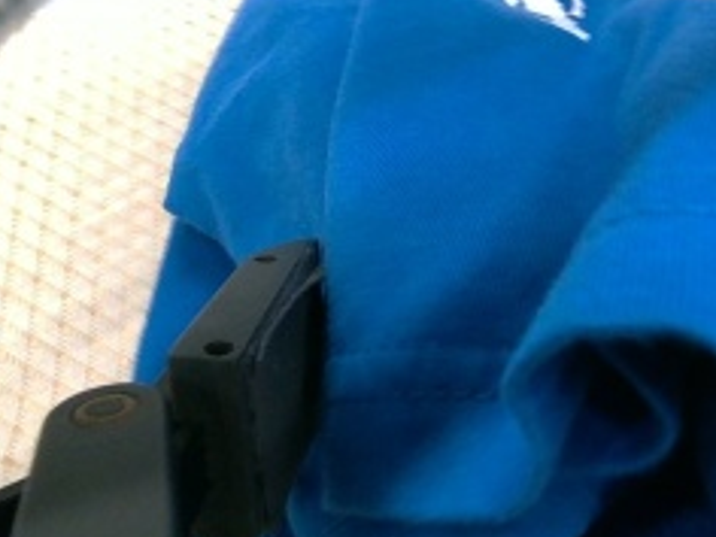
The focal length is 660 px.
Does the camera see pixel column 40, row 368 from a shorter distance than pixel column 380, row 486?
No
Does the camera see pixel column 53, row 171 from a shorter distance than the blue garment at column 541, row 156?
No
Does the camera see pixel column 210, row 16 from a shorter distance than pixel column 104, row 232?
No
depth from camera for pixel column 62, row 486
(in centimeters)
5.8 cm
How far back from the lens is pixel column 429, row 317? (in centimeters)
7.8 cm
dist pixel column 210, row 16 to the blue garment at column 541, row 156? (in centimeters)
15.1 cm
